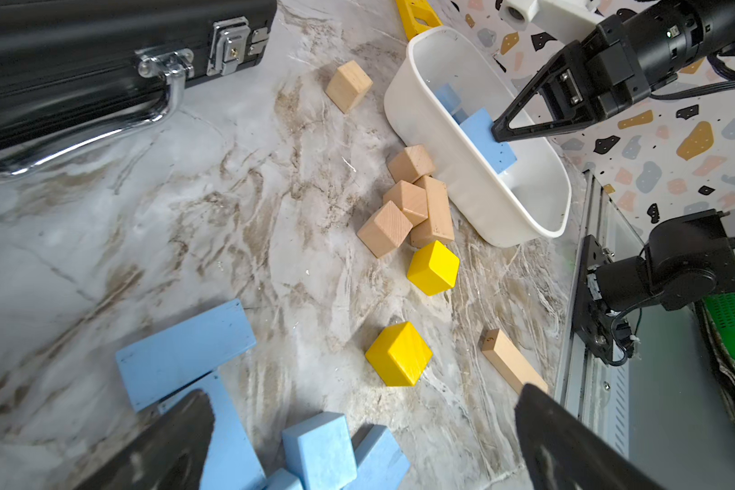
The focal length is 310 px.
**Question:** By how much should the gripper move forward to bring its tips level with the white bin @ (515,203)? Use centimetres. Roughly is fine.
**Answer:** 21cm

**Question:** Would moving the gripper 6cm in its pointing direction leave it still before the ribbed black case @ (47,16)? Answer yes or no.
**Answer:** yes

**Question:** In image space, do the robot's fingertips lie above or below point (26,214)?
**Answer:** below

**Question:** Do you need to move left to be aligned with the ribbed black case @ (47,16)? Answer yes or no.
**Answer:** yes

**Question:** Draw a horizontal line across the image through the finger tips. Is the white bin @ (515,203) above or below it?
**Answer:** above

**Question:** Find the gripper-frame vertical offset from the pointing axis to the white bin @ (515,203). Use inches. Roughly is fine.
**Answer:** 1in down

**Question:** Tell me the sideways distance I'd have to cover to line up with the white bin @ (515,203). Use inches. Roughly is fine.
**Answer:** 6in to the right

